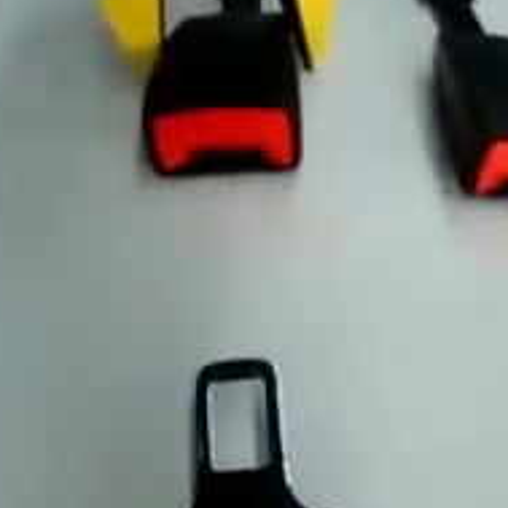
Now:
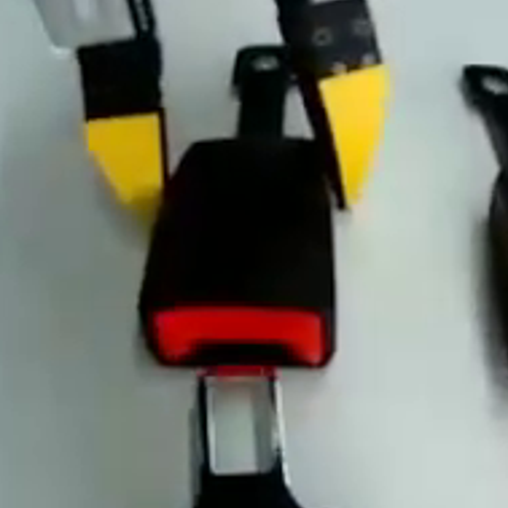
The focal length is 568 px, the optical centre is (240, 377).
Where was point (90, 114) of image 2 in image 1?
out of view
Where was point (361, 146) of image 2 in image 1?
[321, 10]
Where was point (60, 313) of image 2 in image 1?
[69, 152]
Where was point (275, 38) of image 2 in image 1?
out of view
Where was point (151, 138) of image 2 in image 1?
[152, 7]
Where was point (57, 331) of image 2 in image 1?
[67, 165]
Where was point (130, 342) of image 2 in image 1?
[130, 167]
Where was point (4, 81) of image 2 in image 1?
out of view
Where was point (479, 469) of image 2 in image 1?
[432, 249]
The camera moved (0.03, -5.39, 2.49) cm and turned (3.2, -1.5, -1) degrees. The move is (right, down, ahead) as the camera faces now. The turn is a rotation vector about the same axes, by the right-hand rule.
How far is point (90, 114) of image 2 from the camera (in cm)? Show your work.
Same point in image 1: out of view, so can't triangulate
Depth ≈ 14.5 cm
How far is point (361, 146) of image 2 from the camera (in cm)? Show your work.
Same point in image 1: (321, 10)
Lens distortion: too large to triangulate
Depth ≈ 16.2 cm
